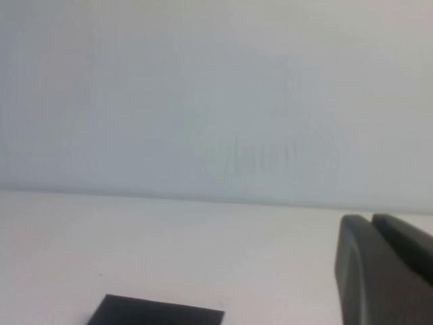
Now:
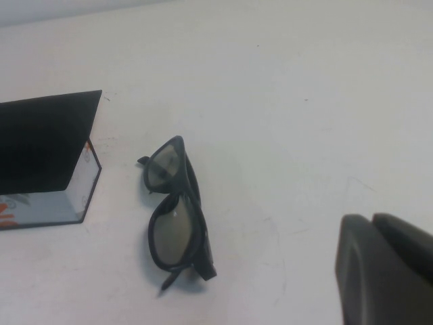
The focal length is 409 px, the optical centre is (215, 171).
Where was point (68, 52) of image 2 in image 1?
[200, 239]
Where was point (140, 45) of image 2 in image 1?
[257, 247]
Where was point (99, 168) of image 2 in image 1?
out of view
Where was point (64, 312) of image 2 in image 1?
out of view
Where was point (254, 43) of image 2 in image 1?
hidden
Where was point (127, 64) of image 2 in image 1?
[246, 265]
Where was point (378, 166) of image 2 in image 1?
out of view
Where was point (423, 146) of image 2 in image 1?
out of view
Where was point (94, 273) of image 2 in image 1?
out of view
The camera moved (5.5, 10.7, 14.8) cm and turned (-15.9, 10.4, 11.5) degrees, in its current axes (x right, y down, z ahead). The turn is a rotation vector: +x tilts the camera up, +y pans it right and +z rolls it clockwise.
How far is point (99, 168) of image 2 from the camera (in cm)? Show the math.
In image 1: out of view, so can't triangulate
Depth ≈ 39.2 cm
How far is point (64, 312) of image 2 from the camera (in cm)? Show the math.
In image 1: out of view, so can't triangulate
Depth ≈ 28.2 cm
